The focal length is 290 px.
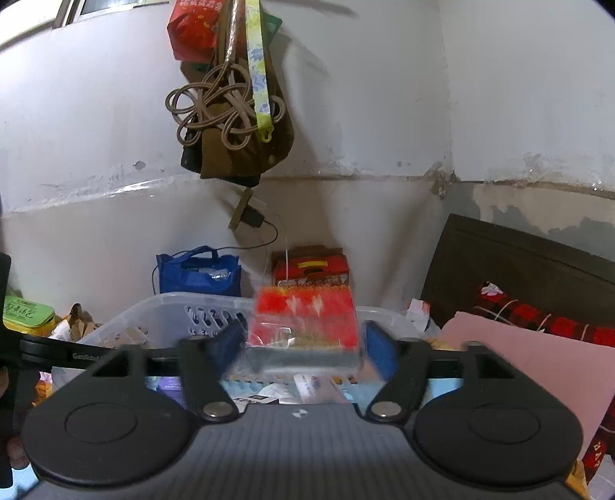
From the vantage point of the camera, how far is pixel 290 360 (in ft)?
0.365

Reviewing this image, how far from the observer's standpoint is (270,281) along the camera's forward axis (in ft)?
3.146

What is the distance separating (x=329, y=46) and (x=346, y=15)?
174 millimetres

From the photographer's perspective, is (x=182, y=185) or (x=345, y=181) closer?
(x=182, y=185)

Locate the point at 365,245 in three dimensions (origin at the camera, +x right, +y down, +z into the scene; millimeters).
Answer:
(218, -48, 1034)

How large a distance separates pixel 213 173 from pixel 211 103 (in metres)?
0.170

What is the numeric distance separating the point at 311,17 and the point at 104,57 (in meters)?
0.715

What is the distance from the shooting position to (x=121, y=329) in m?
0.240

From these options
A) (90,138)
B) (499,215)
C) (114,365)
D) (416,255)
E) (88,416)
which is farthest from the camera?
(416,255)

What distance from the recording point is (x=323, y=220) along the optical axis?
3.149ft

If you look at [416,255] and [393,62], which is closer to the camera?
[393,62]

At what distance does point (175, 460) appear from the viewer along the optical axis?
0.125ft

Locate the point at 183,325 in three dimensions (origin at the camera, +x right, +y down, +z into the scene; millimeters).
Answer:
(-137, 75, 295)

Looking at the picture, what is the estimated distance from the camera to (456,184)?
1.043 meters

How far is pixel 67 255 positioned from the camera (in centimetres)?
70.7

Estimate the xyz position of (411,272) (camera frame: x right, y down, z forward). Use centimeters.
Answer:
(43.6, 5.6, 113.2)

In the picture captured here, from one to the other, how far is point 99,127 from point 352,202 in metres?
0.889

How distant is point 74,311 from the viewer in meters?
0.724

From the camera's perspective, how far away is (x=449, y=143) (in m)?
1.031

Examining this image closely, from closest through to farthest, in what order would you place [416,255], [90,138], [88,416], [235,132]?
[88,416] < [235,132] < [90,138] < [416,255]

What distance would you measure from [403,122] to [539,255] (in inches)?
26.58

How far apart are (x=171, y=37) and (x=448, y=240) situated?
1172 millimetres
